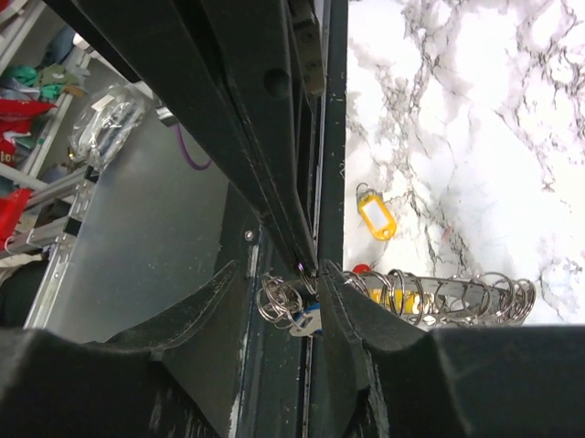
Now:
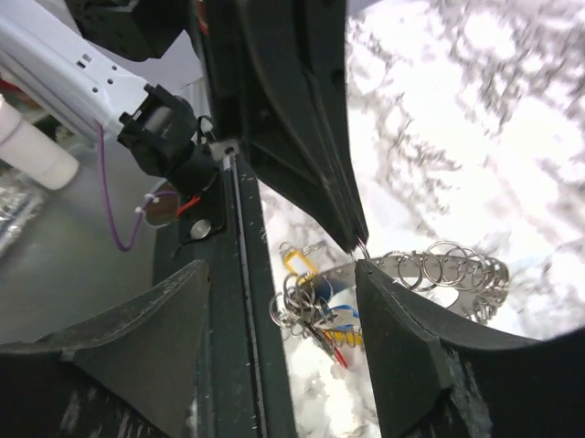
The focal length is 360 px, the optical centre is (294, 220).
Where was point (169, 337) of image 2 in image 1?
on the gripper
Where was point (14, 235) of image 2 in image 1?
[120, 143]
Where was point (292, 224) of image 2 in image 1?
[377, 161]
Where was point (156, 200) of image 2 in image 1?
hidden
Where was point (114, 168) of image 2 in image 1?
hidden
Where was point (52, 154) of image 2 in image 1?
hidden
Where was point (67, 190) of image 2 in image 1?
hidden
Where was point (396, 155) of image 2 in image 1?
[536, 79]
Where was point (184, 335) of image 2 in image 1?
on the gripper
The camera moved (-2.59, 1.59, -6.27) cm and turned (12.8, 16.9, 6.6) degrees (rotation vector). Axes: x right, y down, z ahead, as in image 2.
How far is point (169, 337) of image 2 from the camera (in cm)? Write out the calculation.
In image 1: it moves with the camera, so can't triangulate
Depth ≈ 10.1 cm
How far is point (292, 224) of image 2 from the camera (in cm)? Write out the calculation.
In image 1: (377, 161)
Lens distortion: small
Without the rotation = (377, 161) rotated by (-12.8, -16.9, -6.6) degrees = (266, 240)
Disparity in x = 266 − 292 = -26 px
Pixels from centre = 266 − 294 = -28 px
Depth = (focal length × move right − pixels from centre × move ahead) / disparity = (360 × (-2.59) − (-28) × (-6.27)) / (-26) = (-932.4 − 175.56) / (-26) = -1107.96 / (-26) = 42.6 cm
